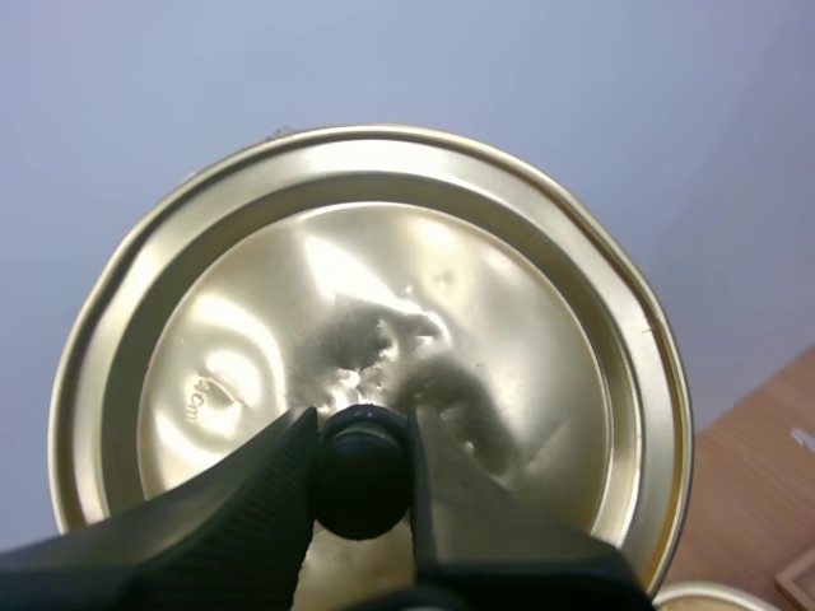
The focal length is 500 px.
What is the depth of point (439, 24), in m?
0.274
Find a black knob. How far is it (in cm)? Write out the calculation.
Pixel: (361, 470)
Opposite edges: (360, 405), (360, 539)
Span in pixels = 539 − 405 = 134 px
Physical span ≈ 3.1 cm
Distance from the camera = focal length × physical span ÷ span in pixels = 500 × 3.1 ÷ 134 = 11.6 cm
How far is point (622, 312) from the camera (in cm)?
13.4
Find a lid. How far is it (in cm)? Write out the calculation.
Pixel: (338, 267)
Opposite edges: (82, 312), (681, 374)
Span in pixels = √((681 − 82)² + (374 − 312)²) = 602 px
Physical span ≈ 16.2 cm
Distance from the camera = focal length × physical span ÷ span in pixels = 500 × 16.2 ÷ 602 = 13.5 cm
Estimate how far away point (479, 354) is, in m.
0.142
